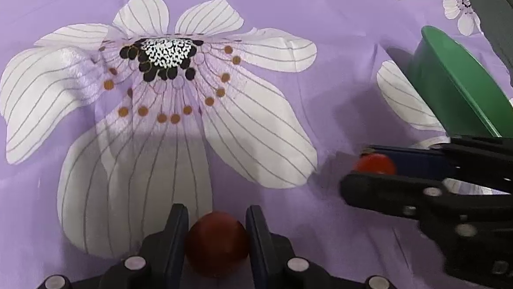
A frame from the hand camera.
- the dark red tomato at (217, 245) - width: 28 mm
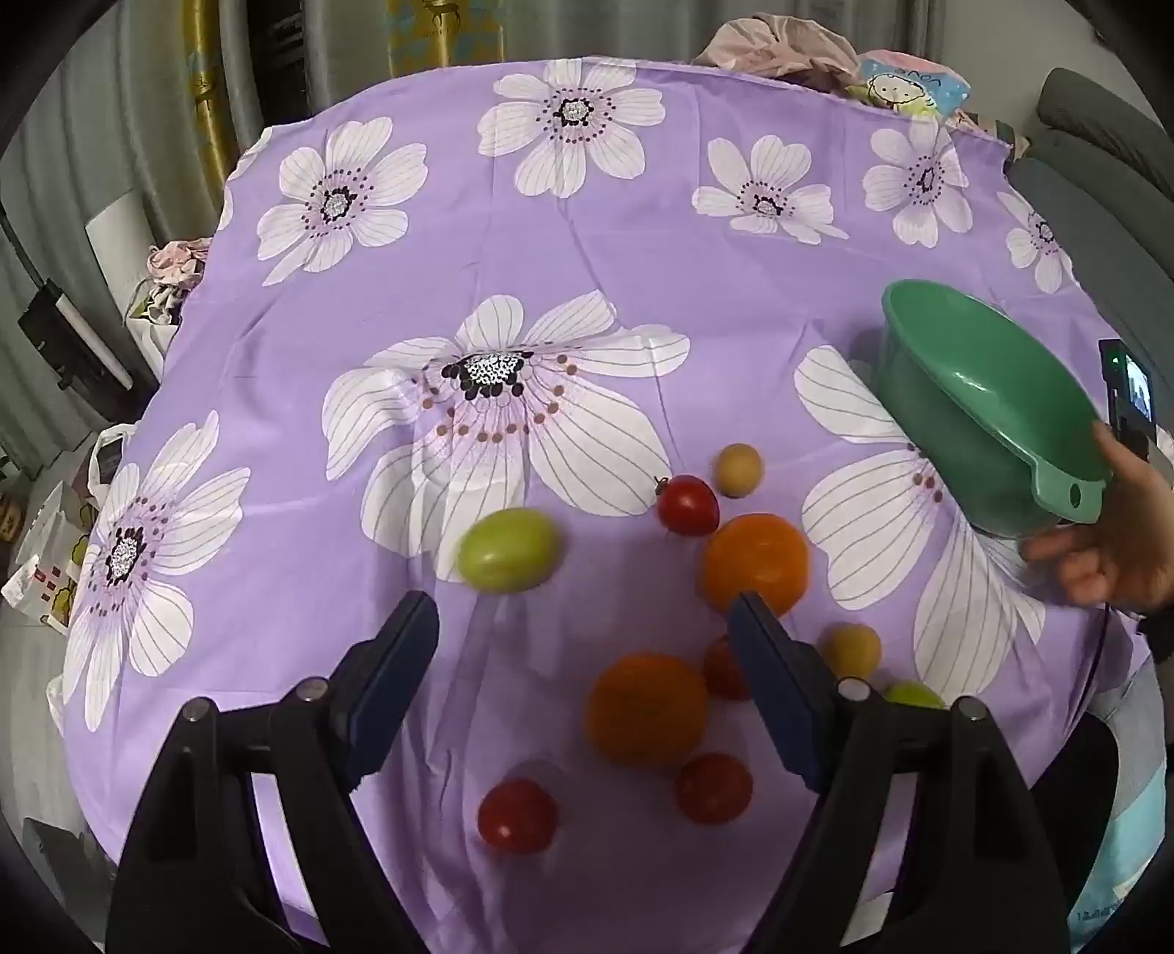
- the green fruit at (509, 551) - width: 47 mm
